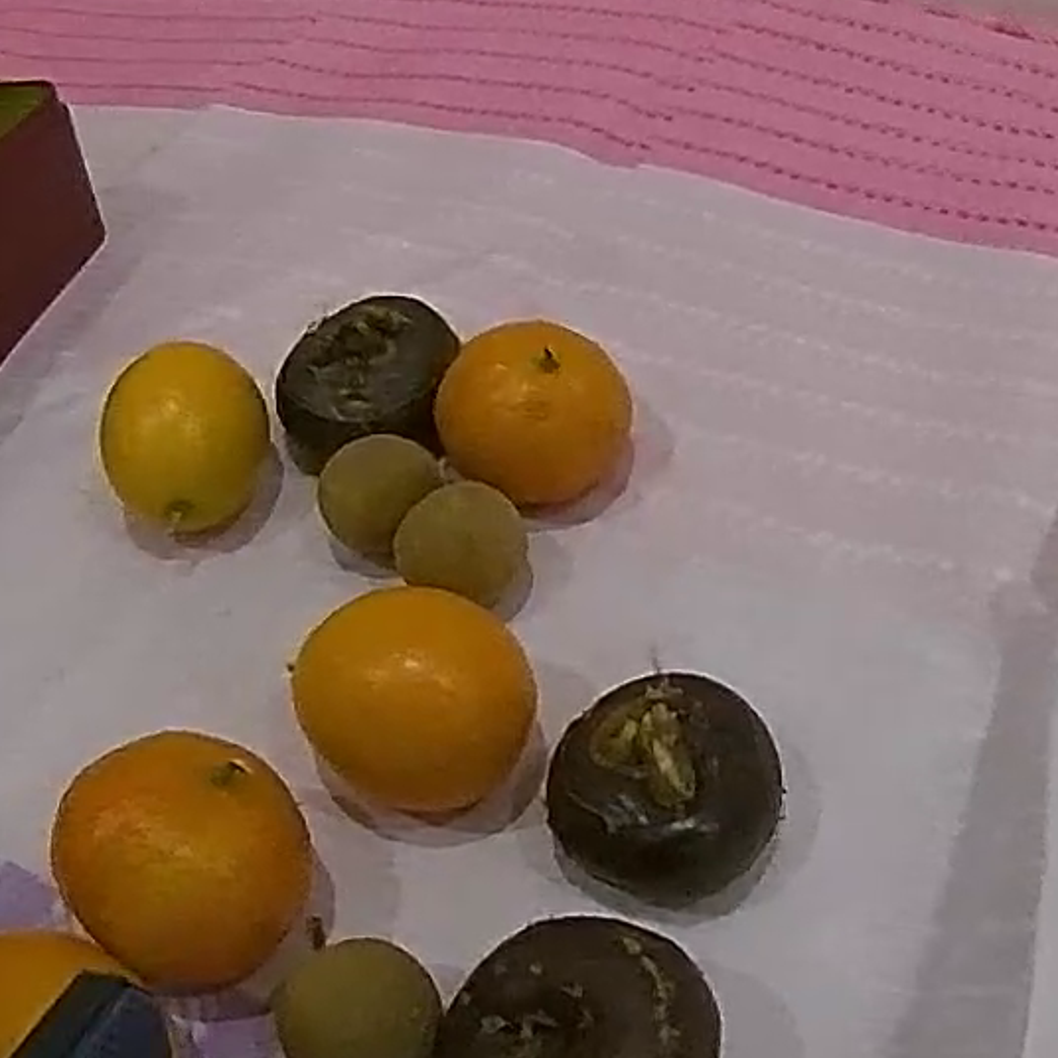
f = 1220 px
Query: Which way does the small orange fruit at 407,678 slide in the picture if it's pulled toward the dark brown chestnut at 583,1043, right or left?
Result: right
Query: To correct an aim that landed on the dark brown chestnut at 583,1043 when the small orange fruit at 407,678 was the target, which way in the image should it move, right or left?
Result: left
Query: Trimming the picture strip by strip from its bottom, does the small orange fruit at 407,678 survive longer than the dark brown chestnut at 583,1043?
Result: yes
